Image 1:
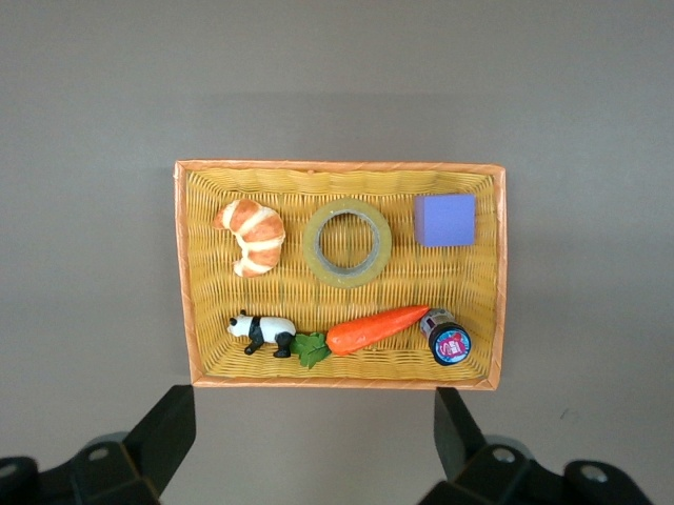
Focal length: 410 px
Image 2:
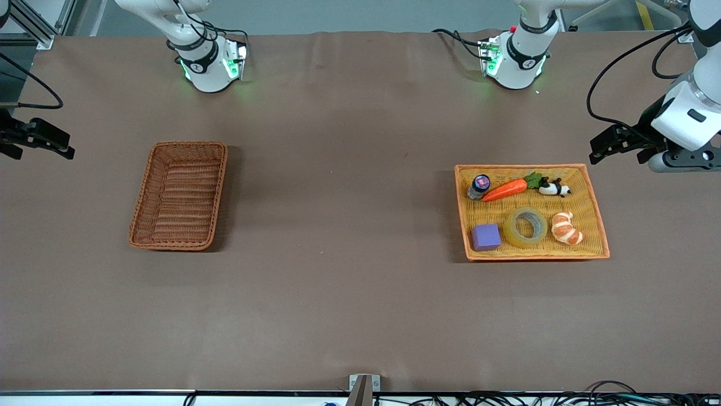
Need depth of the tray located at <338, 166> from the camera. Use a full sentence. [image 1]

Looking through the camera, the tray located at <338, 166> is about 48.3cm away.

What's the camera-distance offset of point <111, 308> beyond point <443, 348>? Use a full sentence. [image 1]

The camera's distance to point <111, 308> is greater than its distance to point <443, 348> by 8.3cm.

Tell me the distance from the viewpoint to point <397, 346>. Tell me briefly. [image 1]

Looking through the camera, point <397, 346> is about 57.0cm away.

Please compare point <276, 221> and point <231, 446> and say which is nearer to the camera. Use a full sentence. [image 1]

When point <276, 221> and point <231, 446> are compared by distance to the camera, the closer is point <276, 221>.

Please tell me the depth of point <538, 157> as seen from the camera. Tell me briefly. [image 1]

The scene depth at point <538, 157> is 54.4cm.

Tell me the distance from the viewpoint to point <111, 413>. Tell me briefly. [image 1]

The estimated depth of point <111, 413> from the camera is 59.2cm.

